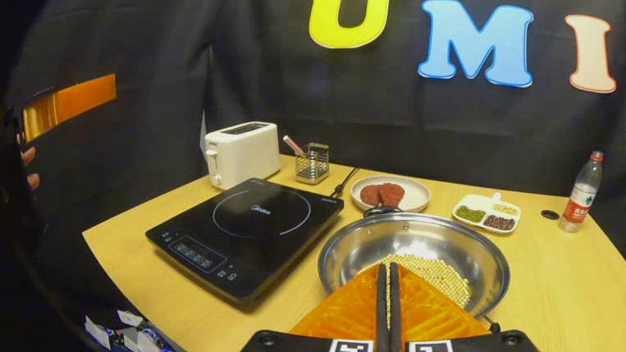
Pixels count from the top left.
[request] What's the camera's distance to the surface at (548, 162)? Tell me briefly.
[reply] Depth: 56.0 cm.
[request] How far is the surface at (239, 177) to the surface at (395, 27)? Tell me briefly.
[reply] It comes to 67.9 cm.
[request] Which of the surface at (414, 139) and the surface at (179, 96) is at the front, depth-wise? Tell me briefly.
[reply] I'd say the surface at (414, 139).
